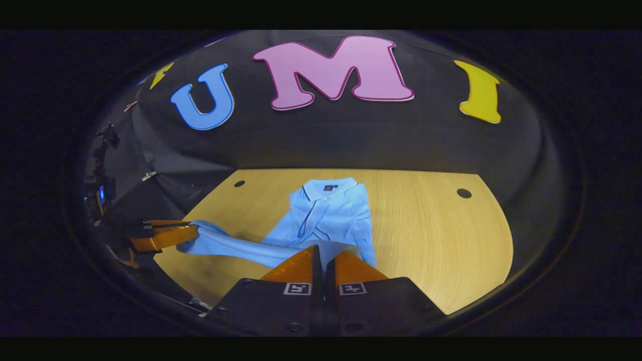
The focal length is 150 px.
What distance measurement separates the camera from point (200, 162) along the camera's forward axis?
59.6 centimetres

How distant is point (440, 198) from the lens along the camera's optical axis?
0.381 metres

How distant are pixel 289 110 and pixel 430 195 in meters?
0.535

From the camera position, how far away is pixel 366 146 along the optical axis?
0.455m

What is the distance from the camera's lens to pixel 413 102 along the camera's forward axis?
10.17 inches

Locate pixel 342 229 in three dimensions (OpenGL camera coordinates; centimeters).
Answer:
(5.4, -10.4, -36.9)

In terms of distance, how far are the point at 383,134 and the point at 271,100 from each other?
347 millimetres

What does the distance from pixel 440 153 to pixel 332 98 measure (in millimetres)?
407

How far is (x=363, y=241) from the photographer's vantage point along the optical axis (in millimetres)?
328

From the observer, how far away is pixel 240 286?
2.29 inches

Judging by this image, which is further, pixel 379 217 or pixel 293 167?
pixel 293 167

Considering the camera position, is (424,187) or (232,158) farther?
(232,158)

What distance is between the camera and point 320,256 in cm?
12.3

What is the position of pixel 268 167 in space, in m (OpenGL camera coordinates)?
(-0.244, 0.134, -0.666)

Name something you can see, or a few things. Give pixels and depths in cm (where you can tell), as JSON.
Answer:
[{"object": "shirt", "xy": [333, 215], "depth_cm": 41.4}, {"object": "small blue light", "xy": [101, 193]}]

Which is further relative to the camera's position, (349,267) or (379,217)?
(379,217)

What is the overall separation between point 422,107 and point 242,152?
690 millimetres

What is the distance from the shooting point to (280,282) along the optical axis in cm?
7.1
